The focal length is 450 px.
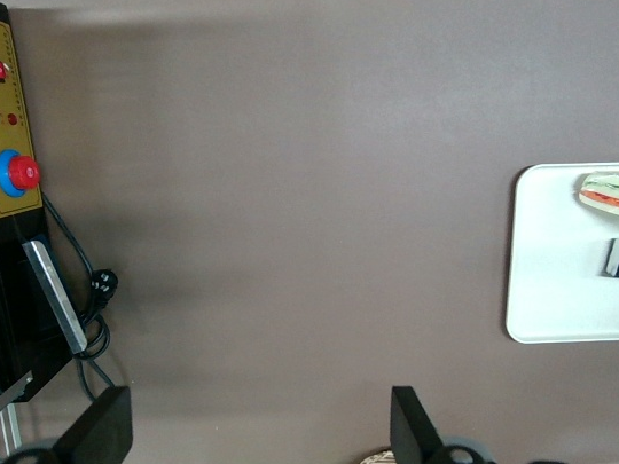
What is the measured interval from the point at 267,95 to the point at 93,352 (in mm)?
427

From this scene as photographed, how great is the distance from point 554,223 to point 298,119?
0.371 meters

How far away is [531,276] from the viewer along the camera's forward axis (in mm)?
616

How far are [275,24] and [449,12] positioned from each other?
0.707ft

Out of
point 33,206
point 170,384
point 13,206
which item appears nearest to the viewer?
point 13,206

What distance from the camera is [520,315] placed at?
62.7 centimetres

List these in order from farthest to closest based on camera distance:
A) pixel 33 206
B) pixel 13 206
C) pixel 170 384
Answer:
pixel 170 384 → pixel 33 206 → pixel 13 206

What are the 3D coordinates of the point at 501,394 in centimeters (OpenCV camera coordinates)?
(28.4, 24.1, 65.4)

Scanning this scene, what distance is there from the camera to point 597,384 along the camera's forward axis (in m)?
0.656

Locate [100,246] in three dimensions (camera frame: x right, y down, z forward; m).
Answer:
(-0.282, 0.020, 0.596)

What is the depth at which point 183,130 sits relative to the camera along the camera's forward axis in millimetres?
568

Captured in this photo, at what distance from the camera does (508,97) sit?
1.863 feet

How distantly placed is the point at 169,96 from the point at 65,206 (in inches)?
7.88

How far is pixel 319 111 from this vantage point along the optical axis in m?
0.568

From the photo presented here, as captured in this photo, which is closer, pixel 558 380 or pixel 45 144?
pixel 45 144

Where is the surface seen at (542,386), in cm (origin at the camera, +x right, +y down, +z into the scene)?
(34.5, 22.9, 65.3)

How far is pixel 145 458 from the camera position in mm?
664

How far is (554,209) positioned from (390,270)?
0.768 feet

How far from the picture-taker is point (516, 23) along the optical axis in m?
0.551

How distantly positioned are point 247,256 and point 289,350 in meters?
0.149

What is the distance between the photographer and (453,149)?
0.581m

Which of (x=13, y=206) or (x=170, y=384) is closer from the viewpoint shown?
(x=13, y=206)

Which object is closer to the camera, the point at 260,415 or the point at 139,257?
the point at 139,257
